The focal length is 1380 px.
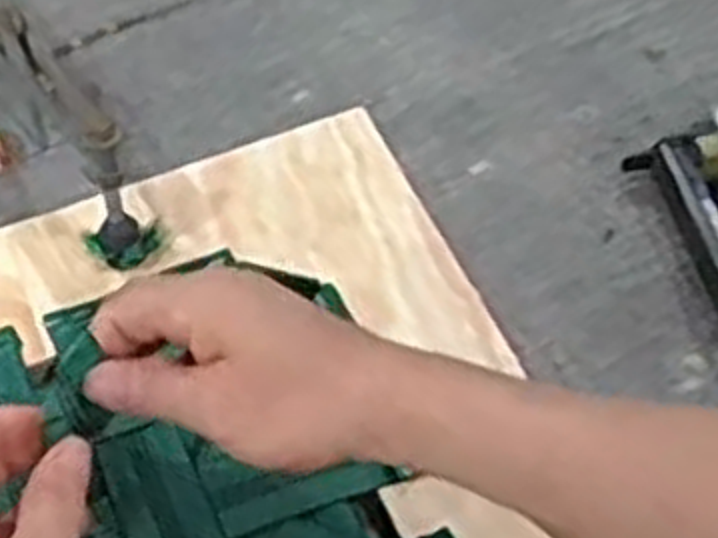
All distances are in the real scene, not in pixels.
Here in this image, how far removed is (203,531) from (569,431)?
231mm

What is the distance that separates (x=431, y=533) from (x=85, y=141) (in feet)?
0.87

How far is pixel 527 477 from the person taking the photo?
513 mm

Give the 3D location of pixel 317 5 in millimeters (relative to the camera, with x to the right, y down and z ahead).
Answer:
(-29, -178, 933)

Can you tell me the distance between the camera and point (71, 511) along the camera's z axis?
1.714ft

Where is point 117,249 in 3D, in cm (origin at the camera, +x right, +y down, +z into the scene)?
(-13.6, -1.1, 76.6)

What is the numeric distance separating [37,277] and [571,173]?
0.32m

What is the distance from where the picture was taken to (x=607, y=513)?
50.4cm

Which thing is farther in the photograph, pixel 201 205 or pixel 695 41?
pixel 695 41

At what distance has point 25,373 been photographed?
72.7 cm

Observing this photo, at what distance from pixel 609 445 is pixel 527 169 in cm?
35.9

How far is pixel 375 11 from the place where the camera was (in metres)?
0.93

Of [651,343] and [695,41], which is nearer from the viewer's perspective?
[651,343]

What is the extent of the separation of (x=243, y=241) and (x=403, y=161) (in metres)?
0.12

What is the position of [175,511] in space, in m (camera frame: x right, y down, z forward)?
(-0.091, 0.120, 0.675)

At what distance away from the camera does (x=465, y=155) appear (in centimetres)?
84.4

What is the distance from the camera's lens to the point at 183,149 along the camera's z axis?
2.799 ft

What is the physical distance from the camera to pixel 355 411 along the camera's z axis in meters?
0.53

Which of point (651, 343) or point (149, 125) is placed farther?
point (149, 125)

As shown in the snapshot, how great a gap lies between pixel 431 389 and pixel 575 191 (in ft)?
1.09

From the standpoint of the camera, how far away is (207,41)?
2.987 ft
